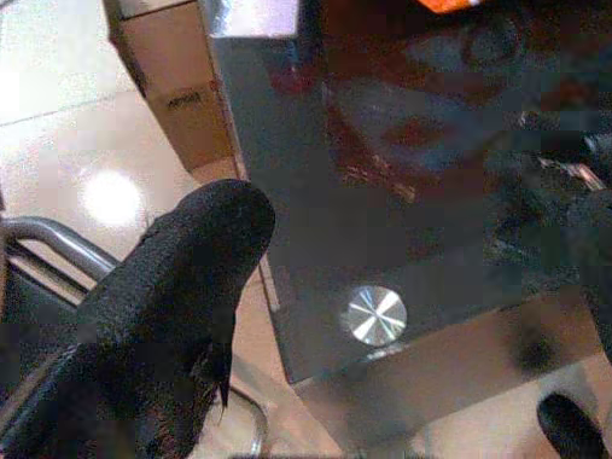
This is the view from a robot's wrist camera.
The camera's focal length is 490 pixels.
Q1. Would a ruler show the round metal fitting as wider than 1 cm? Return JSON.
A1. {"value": true}

